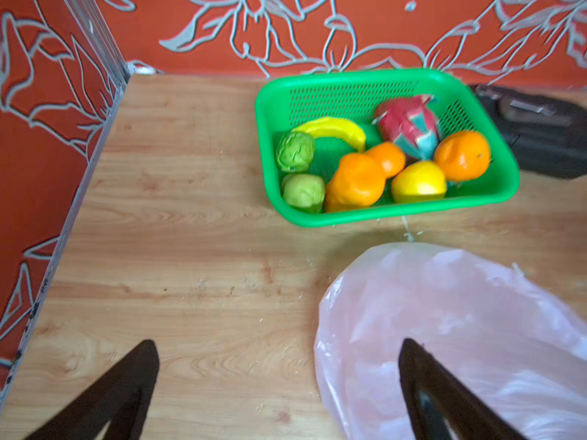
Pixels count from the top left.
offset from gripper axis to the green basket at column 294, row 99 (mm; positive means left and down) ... [-39, -56]
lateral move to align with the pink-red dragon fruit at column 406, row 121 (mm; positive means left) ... -230
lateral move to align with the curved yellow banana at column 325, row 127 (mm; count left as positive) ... -102
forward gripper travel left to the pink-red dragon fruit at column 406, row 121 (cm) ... 38
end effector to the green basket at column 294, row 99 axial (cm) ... 43
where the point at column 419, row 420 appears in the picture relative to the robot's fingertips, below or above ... below
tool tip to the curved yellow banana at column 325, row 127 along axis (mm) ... 433
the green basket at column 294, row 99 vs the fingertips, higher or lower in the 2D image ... higher
